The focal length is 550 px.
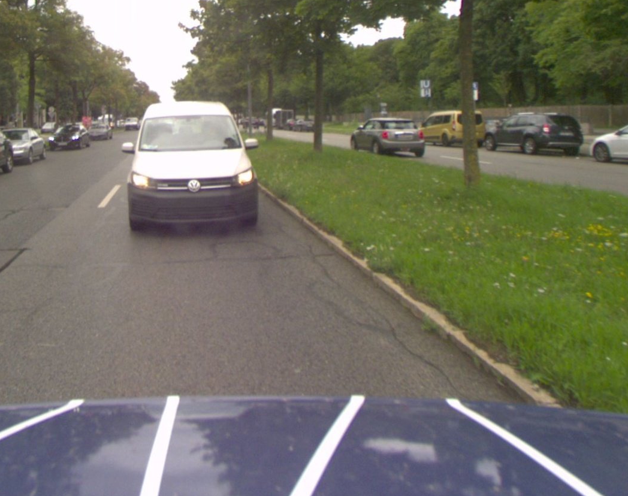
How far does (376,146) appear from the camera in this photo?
20.5 metres

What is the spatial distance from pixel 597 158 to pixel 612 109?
1266 inches

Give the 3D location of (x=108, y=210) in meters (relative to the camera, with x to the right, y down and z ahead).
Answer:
(-3.75, -0.59, 9.54)

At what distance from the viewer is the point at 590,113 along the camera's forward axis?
50.7 meters

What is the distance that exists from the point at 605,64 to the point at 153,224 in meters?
36.2

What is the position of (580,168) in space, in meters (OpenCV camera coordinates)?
(7.49, -2.53, 18.47)

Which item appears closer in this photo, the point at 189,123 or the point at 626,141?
the point at 189,123

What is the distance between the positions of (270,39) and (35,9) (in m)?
18.5

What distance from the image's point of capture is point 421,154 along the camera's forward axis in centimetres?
1954

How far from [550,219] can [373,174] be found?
607 cm

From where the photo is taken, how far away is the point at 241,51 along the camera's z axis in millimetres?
24240

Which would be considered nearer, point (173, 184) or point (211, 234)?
point (173, 184)

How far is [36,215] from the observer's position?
912 centimetres

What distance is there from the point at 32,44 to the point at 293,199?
20135 mm

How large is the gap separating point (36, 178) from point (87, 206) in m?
6.31

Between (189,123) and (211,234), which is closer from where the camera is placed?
(211,234)

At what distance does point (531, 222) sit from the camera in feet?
24.5

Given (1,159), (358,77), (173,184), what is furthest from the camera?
(358,77)

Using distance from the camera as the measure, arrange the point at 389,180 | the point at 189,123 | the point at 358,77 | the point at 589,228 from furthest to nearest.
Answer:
the point at 358,77, the point at 389,180, the point at 189,123, the point at 589,228

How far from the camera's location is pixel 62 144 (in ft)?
89.5

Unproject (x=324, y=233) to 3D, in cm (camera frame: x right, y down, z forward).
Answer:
(6, -19, 709)

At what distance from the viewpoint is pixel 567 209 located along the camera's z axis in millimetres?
8754

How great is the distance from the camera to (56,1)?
24600 mm
